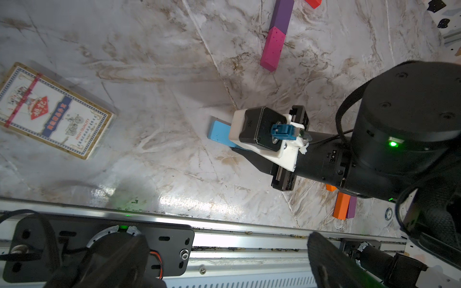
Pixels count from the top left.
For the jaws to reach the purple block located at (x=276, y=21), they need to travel 8.4 centimetres right, 14.6 centimetres up and 27.8 centimetres forward.
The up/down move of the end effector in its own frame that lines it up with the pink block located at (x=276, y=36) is 12.5 centimetres up.
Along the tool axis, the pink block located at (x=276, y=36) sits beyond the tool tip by 26.9 centimetres.
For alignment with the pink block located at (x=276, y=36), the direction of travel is right.
